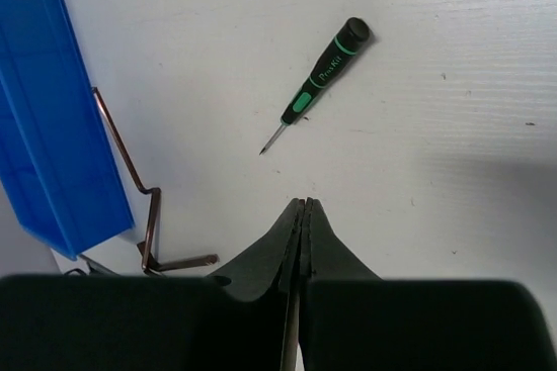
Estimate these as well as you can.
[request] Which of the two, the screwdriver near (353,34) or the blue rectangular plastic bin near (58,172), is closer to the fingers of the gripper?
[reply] screwdriver
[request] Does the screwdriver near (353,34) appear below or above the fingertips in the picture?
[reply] above
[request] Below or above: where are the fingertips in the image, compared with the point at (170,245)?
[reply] above
